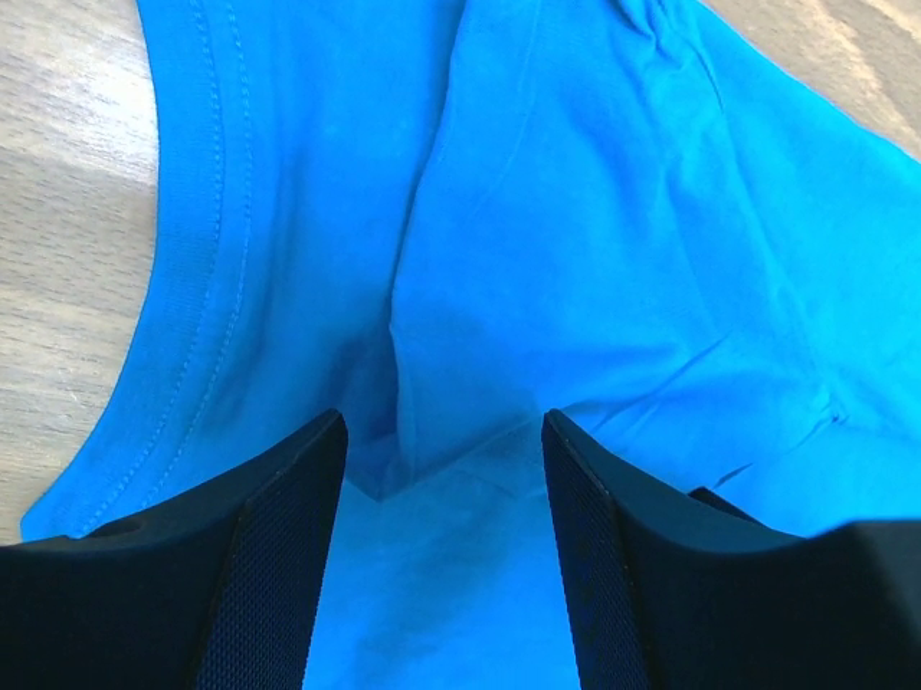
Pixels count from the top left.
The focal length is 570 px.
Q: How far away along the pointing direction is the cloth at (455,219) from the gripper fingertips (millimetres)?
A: 52 millimetres
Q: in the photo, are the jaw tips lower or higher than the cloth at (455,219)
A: lower
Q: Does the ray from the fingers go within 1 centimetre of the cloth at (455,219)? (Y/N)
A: N
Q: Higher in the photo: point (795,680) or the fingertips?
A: the fingertips
